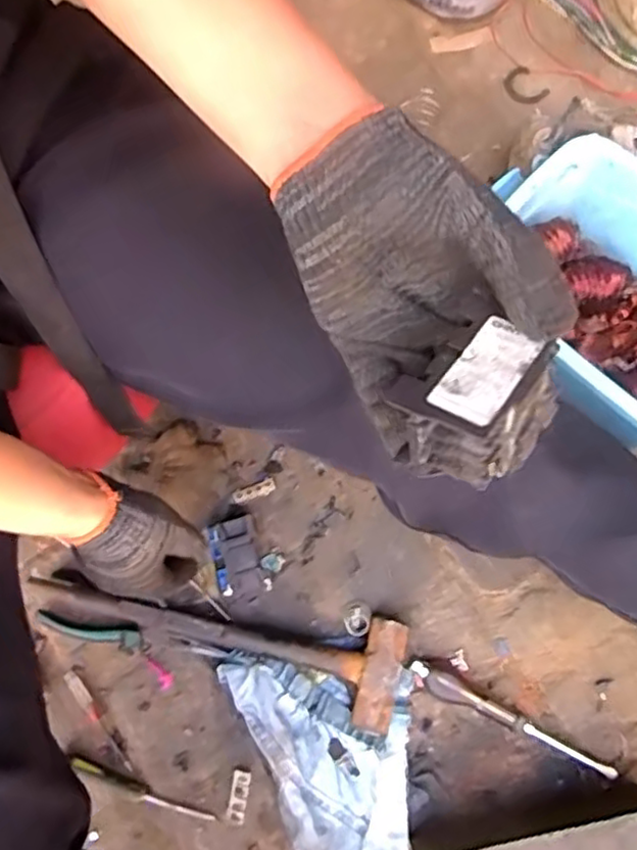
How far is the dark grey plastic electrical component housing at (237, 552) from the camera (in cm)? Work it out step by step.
Edges: (227, 520), (250, 601)
Physical span across the line of sight ~ 8.2 cm
Span in the image = sqrt((250 - 227)**2 + (601 - 520)**2) = 84 px
Focal length ~ 680 px
Depth = focal length * physical span / span in the image = 680 * 8.2 / 84 = 66.4 cm
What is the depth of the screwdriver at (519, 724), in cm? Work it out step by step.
Edges: (408, 667), (618, 777)
Physical span across the line of sight ~ 21.7 cm
Span in the image = sqrt((618 - 408)**2 + (777 - 667)**2) = 237 px
Depth = focal length * physical span / span in the image = 680 * 21.7 / 237 = 62.3 cm
